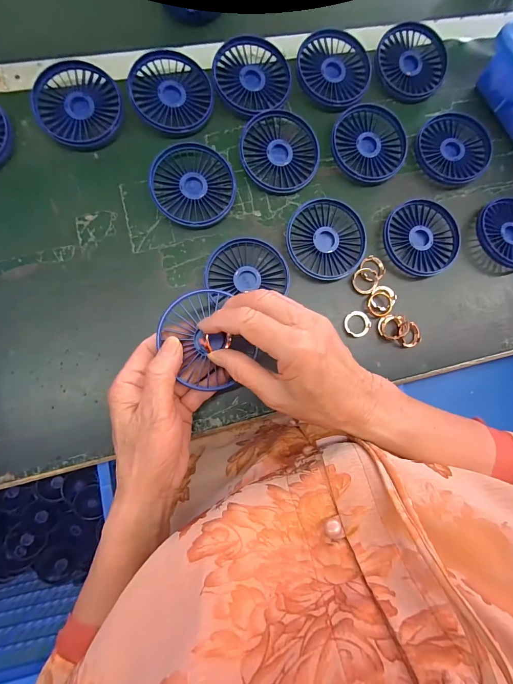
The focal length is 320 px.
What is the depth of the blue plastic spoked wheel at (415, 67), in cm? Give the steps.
Edge pixels: (411, 22), (411, 103)
True size ≈ 10.0 cm
Size in pixels = 103 - 22 = 81 px
Distance from the camera = focal length × true size / size in pixels = 320 × 10.0 / 81 = 39.5 cm
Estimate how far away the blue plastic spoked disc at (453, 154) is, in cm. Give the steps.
Edge pixels: (414, 149), (492, 149)
True size ≈ 9.2 cm
Size in pixels = 492 - 414 = 78 px
Distance from the camera = focal length × true size / size in pixels = 320 × 9.2 / 78 = 37.7 cm
